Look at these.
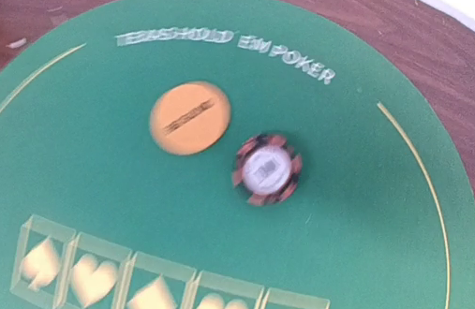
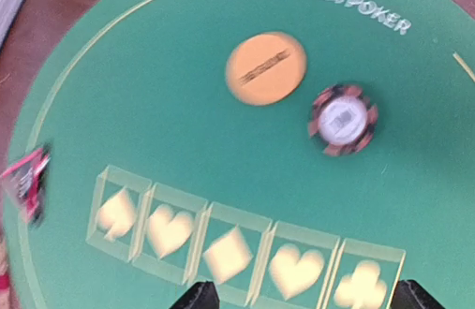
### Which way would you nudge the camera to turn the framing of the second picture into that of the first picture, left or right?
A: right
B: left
A

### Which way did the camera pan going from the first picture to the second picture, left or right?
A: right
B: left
B

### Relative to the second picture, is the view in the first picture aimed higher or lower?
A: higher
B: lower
A

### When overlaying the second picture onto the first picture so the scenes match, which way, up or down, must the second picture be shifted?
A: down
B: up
A

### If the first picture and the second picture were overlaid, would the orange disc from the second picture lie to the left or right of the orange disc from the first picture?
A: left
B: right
B

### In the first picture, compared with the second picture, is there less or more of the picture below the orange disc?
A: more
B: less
B

